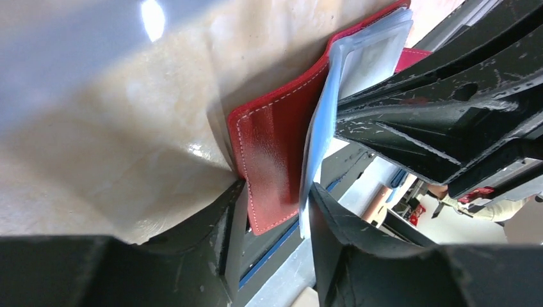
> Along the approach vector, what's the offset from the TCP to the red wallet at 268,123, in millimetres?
9 millimetres
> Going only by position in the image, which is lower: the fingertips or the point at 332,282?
the point at 332,282
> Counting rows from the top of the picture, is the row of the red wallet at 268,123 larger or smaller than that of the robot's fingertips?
smaller
